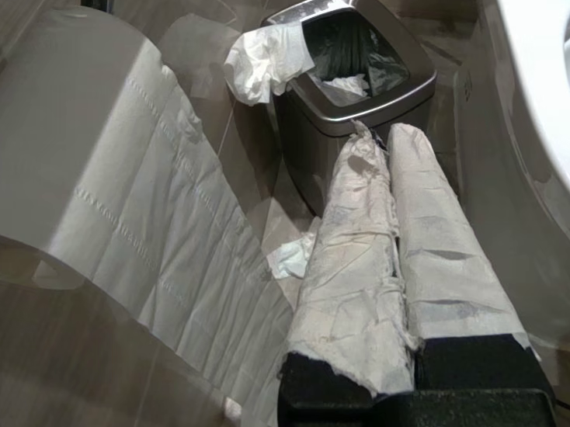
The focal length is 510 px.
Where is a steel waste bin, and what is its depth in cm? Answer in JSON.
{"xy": [311, 126], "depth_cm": 63.8}
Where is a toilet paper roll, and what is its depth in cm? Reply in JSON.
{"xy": [48, 141], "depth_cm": 18.5}
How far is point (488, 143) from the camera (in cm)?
81.3
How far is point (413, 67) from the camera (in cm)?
65.5
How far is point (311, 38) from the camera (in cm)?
74.5
